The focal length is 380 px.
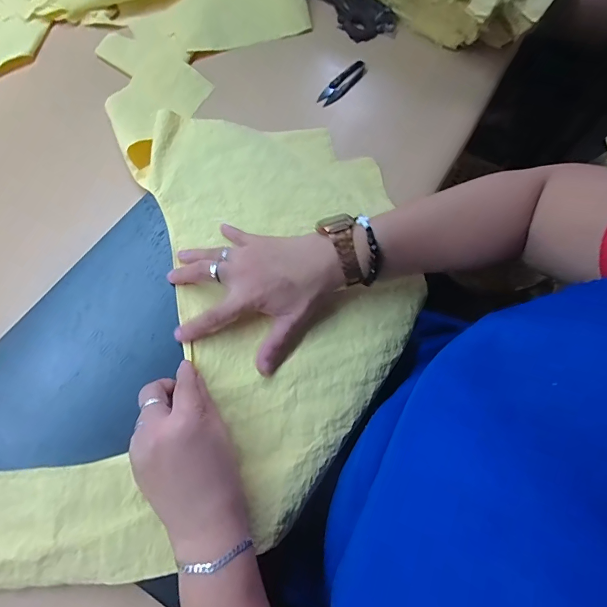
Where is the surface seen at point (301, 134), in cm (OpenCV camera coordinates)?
(-0.2, -21.8, 49.0)

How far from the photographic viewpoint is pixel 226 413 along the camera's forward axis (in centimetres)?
34.4

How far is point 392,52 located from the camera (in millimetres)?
576

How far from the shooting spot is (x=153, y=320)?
1.208ft

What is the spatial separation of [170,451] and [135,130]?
1.197 feet

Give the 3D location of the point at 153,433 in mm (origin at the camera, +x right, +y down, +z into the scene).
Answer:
(-109, 95, 276)

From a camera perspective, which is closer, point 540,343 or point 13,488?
point 540,343

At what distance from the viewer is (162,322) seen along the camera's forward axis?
36.7cm

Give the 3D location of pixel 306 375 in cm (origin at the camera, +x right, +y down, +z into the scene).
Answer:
(0.3, 6.8, 35.8)

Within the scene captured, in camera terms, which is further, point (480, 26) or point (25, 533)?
point (480, 26)

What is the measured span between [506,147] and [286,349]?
1.297 meters

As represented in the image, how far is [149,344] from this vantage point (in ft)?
1.178

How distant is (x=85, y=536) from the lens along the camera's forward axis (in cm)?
29.3

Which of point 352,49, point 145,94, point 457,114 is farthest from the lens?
point 457,114

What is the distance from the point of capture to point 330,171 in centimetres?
46.5

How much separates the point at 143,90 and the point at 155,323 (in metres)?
0.311

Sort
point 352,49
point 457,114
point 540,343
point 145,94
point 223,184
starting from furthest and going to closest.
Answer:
1. point 457,114
2. point 352,49
3. point 145,94
4. point 223,184
5. point 540,343

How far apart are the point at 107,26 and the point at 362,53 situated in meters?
0.361

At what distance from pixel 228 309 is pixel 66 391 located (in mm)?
158

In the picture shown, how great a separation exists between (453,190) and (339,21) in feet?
1.262

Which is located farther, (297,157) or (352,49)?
(352,49)

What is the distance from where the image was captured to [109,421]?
32.6cm

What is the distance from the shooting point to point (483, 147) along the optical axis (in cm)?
130.1
